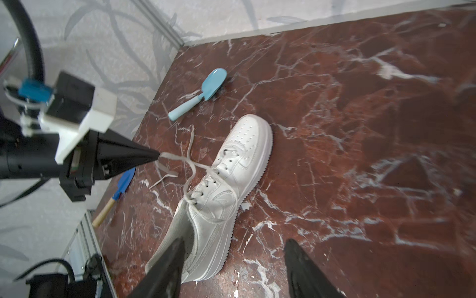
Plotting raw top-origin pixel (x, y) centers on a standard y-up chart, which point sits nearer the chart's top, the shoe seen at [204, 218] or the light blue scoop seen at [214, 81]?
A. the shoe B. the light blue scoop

A.

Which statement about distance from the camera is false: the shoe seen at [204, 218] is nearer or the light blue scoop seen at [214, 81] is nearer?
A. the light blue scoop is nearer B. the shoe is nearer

A.

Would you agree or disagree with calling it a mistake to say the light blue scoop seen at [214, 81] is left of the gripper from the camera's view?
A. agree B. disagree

B.

